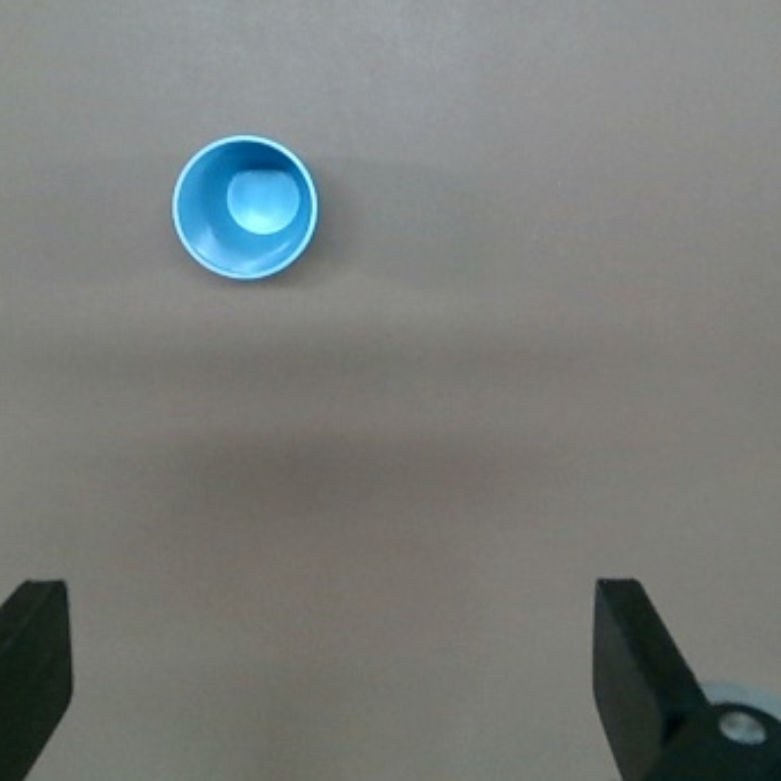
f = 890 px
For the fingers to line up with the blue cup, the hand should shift 3.5 inches left.
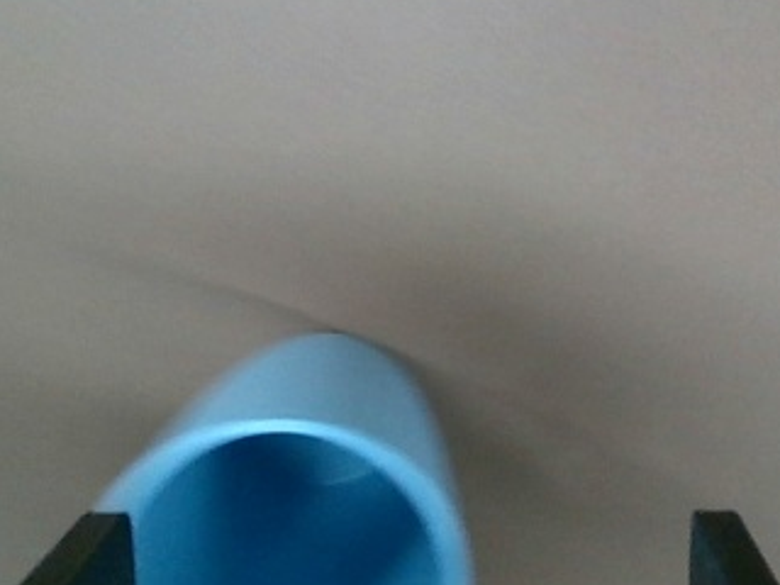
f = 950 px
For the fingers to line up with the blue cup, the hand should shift 1.7 inches left.
